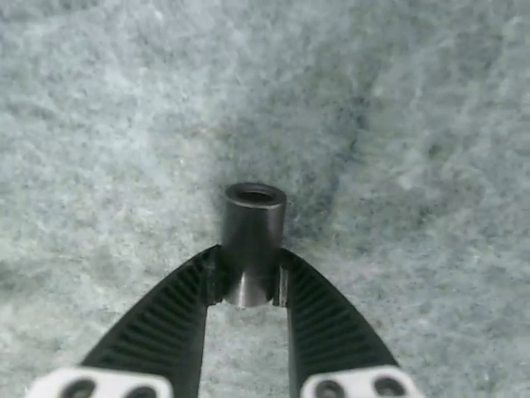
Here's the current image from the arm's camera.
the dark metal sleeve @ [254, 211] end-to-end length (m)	0.038
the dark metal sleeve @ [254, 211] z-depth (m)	0.103
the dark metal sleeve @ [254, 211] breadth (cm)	1.8
